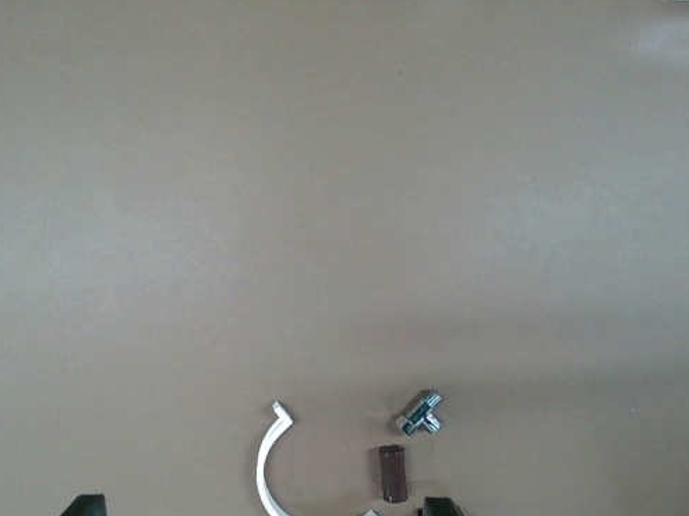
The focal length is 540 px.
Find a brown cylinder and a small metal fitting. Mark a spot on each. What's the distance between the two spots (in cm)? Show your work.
Brown cylinder: at (395, 492), depth ~ 62.6 cm
Small metal fitting: at (420, 416), depth ~ 62.3 cm
Difference in the image plane ~ 9.4 cm
Depth difference = 62.6 - 62.3 = 0.3 cm
Distance = sqrt(difference in the image plane**2 + depth difference**2) = sqrt(9.4**2 + 0.3**2) = 9.4 cm
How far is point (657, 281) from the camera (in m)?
0.641
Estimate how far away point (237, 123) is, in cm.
60.9
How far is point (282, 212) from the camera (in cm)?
61.9
